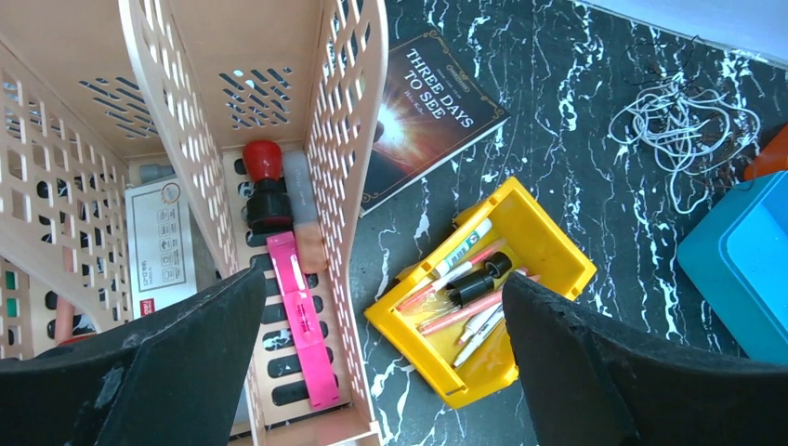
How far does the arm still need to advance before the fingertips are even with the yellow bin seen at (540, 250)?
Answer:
15.4 cm
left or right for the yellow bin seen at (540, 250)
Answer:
Right
